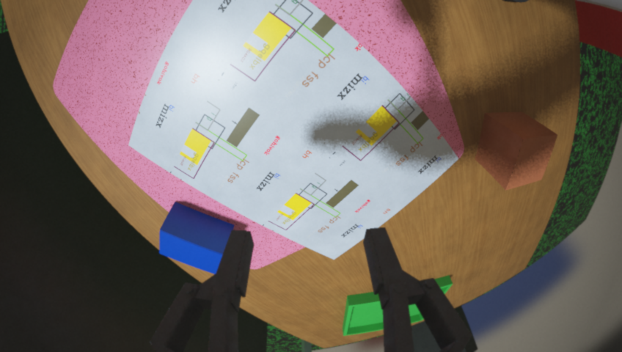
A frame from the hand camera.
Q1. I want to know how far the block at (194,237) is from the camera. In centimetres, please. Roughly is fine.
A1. 22 centimetres

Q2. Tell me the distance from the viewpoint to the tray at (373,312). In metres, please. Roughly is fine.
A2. 0.44 metres

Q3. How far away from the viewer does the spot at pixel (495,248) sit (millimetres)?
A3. 354 millimetres

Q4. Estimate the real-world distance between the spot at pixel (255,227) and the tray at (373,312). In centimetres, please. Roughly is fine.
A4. 36 centimetres

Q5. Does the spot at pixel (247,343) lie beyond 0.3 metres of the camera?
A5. Yes

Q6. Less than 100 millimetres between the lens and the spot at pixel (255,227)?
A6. No

